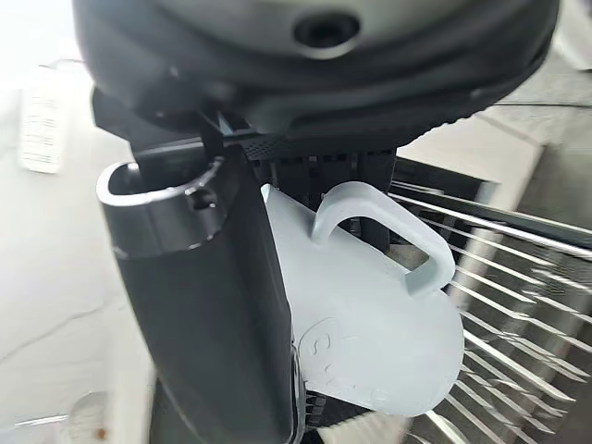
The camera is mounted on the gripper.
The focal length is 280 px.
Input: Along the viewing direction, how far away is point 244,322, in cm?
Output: 6.7 cm
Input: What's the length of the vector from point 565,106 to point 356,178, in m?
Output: 0.692 m
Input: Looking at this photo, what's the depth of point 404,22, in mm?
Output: 41 mm
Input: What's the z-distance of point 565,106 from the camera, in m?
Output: 0.546 m
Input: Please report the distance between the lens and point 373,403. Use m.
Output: 0.133 m
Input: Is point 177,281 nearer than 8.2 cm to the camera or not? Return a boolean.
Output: True
